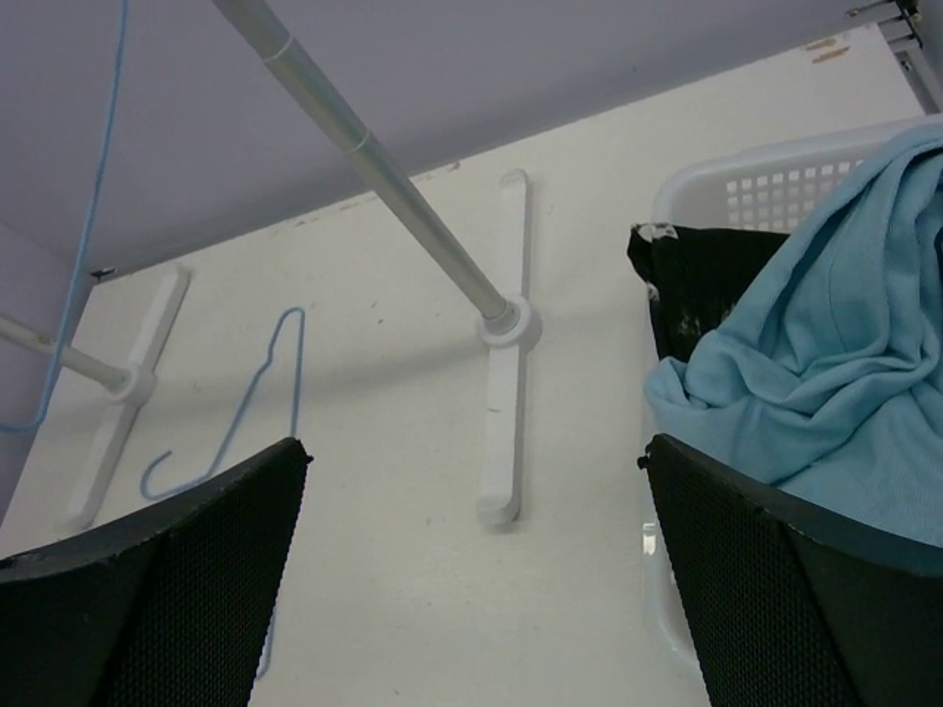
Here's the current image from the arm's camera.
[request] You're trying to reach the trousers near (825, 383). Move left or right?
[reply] Right.
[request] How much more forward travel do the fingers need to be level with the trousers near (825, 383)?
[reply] 91 millimeters.
